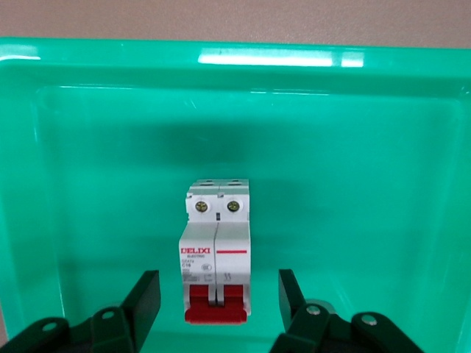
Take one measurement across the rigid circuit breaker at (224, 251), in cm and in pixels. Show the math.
True size ≈ 3.6 cm
Opposite edges: (179, 251), (249, 251)
Apparent size = 249 − 179 = 70 px
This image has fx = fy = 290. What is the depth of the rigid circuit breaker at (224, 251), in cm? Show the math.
Depth = focal length × true size ÷ apparent size = 290 × 3.6 ÷ 70 = 14.9 cm
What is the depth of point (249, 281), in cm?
14.8
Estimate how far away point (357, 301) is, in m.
0.221
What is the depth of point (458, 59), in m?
0.148
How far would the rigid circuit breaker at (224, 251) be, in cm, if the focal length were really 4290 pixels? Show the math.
Depth = focal length × true size ÷ apparent size = 4290 × 3.6 ÷ 70 = 220.6 cm
